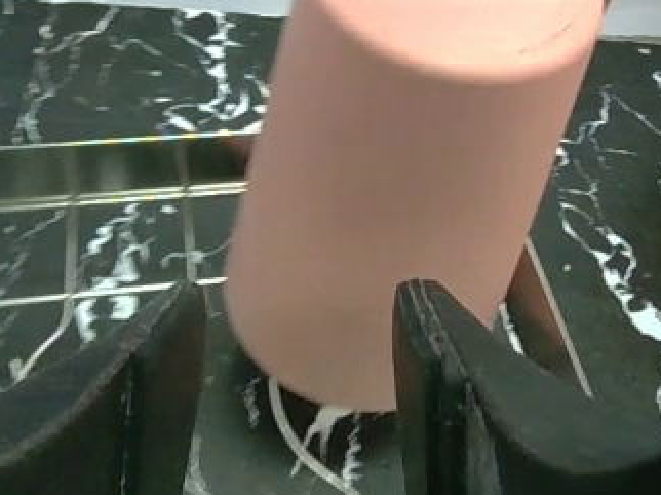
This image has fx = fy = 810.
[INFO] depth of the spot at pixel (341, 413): 29 cm.
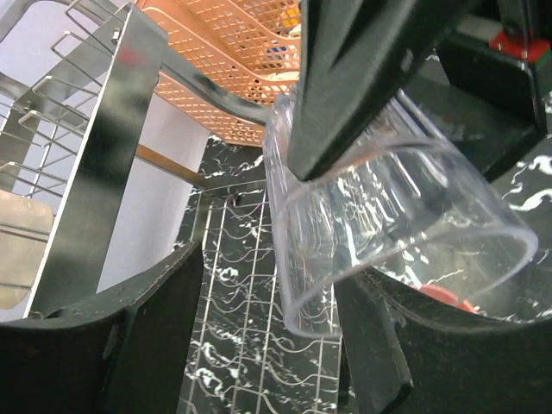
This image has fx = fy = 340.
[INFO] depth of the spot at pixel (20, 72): 52 cm.
